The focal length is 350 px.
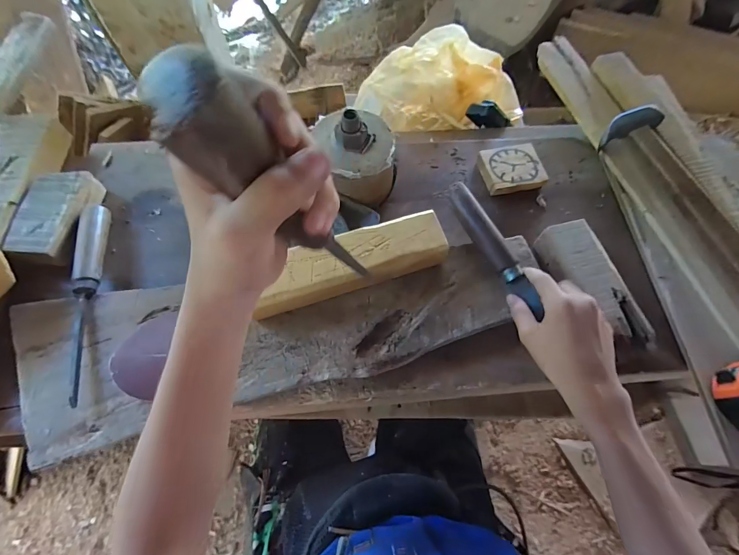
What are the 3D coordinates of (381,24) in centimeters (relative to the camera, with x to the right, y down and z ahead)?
(6.6, -133.5, 184.0)

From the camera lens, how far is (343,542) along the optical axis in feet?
1.119

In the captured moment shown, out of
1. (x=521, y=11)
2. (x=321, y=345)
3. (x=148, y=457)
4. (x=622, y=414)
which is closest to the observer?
(x=148, y=457)

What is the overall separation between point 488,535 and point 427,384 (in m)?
0.167

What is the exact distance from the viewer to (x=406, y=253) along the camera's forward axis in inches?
13.86

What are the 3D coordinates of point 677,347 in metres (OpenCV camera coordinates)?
(0.331, 0.075, 0.374)

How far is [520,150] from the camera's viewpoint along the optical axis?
1.544 feet

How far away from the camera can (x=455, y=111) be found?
2.022 feet

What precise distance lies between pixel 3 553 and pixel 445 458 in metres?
1.431

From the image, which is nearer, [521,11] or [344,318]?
[344,318]

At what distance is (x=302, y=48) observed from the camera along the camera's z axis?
2139 mm

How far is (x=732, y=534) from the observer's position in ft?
2.996

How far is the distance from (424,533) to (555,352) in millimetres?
222

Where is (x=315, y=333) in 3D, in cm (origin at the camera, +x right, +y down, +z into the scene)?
(-5.5, 5.7, 36.0)

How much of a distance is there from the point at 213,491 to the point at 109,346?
20.3 cm

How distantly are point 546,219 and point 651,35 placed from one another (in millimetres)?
1659

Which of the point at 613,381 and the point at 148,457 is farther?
the point at 613,381

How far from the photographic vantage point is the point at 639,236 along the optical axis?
0.425m

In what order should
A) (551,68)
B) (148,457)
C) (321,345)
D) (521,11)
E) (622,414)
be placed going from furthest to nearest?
(521,11), (551,68), (321,345), (622,414), (148,457)

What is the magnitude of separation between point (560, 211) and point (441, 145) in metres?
0.184

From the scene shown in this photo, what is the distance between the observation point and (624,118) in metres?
0.452

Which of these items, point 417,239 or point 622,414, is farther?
point 417,239

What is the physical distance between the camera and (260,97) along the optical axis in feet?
0.440
